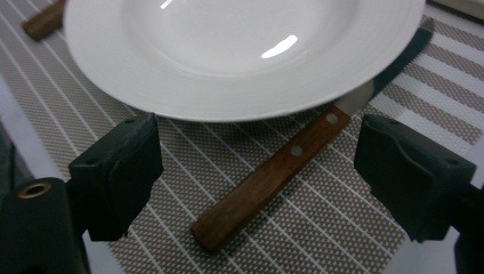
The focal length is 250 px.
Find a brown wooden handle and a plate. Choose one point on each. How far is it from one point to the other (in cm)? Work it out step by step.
Brown wooden handle: at (219, 225), depth ≈ 11.5 cm
Plate: at (209, 59), depth ≈ 15.9 cm
Offset in the image plane ≈ 9.1 cm
Depth offset = 15.9 - 11.5 = 4.4 cm
Distance = √(offset in the image plane² + depth offset²) = √(9.1² + 4.4²) = 10.1 cm
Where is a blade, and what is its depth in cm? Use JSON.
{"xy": [353, 101], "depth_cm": 14.4}
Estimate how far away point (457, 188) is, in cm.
6.4
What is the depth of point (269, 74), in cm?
13.0
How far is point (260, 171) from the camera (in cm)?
12.5
